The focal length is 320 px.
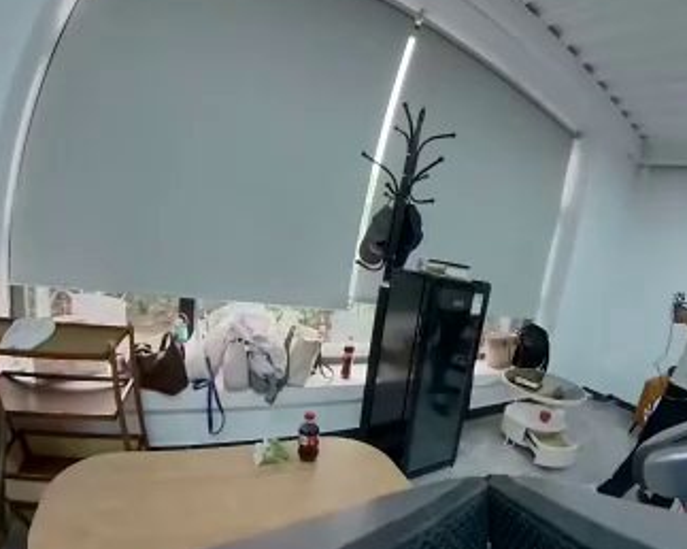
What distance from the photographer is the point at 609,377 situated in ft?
7.740

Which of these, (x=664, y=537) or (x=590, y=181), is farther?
(x=590, y=181)

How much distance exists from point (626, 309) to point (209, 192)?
3515 millimetres

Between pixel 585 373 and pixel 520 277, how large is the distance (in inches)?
57.13

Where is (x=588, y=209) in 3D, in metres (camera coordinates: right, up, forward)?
(2.012, 0.635, 2.188)

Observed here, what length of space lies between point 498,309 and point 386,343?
129.2 centimetres

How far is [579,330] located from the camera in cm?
237.5

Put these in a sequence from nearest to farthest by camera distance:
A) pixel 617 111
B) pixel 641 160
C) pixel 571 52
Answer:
pixel 571 52, pixel 617 111, pixel 641 160

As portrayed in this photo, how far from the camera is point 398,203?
134.2cm

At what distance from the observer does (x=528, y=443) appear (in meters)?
1.593

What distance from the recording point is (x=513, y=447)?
168.4 cm

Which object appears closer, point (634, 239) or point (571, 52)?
point (571, 52)

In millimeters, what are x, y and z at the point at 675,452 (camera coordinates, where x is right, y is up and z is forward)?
(154, -89, 84)

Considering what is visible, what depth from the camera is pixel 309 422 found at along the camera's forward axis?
3.088 ft

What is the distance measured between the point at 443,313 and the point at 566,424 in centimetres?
172.1

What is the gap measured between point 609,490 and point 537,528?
180.7 centimetres

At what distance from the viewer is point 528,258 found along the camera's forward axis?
2282 millimetres

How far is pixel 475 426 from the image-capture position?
198.2 cm

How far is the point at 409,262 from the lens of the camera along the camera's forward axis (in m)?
1.920

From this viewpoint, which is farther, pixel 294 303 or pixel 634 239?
pixel 634 239

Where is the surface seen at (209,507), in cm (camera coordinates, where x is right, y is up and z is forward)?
(-38.0, -54.9, 72.5)

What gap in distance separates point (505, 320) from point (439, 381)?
50.21 inches

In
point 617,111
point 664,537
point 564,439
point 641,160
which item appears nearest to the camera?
point 664,537
